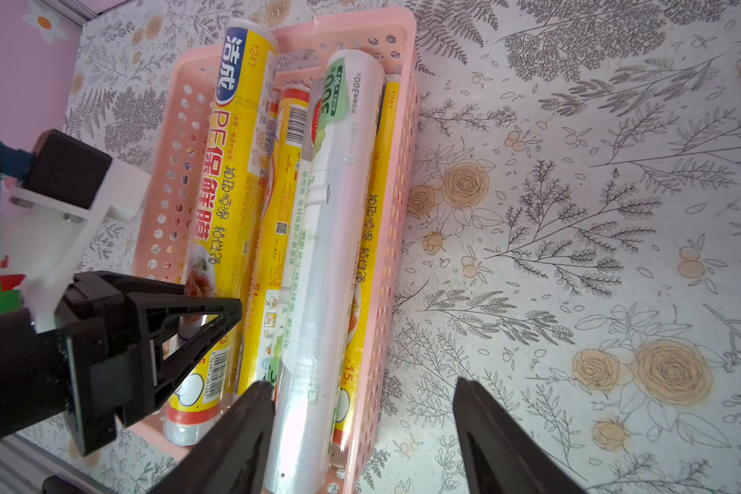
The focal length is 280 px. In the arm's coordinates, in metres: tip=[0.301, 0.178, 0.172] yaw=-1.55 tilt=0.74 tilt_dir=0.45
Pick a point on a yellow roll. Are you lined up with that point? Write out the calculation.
Yellow roll: at (227, 170)
Spot straight below the gripper: (427, 342)
Error right in the image ~ -0.139 m
Error up in the image ~ 0.127 m
Image right, in the arm's axes = (cos(yaw), sin(yaw)) = (cos(-1.55), sin(-1.55)) = (0.021, -1.000)
Image up, in the arm's axes = (-sin(yaw), cos(yaw)) = (1.000, 0.021)
Move = error right * image right + error up * image up = -0.139 * (0.021, -1.000) + 0.127 * (1.000, 0.021) = (0.124, 0.142) m
New position = tip + move = (0.301, 0.178) + (0.124, 0.142) = (0.425, 0.320) m
Distance to move = sqrt(0.124**2 + 0.142**2) = 0.189 m
Lined up (within 0.02 m)? 0.189 >= 0.02, so no
